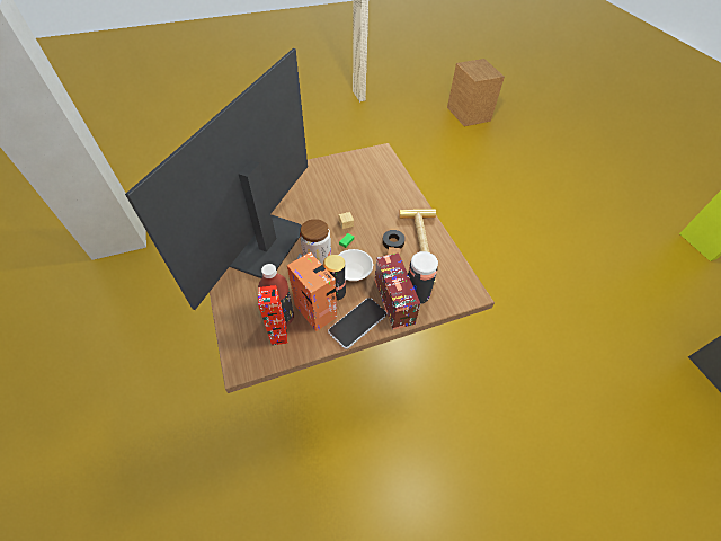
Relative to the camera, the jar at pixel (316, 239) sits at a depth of 1.04 metres.
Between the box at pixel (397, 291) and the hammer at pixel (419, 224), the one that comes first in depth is the box.
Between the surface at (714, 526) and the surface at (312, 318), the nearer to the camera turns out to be the surface at (312, 318).
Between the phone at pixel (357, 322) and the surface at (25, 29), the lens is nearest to the phone at pixel (357, 322).
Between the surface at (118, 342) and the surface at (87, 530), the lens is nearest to the surface at (87, 530).
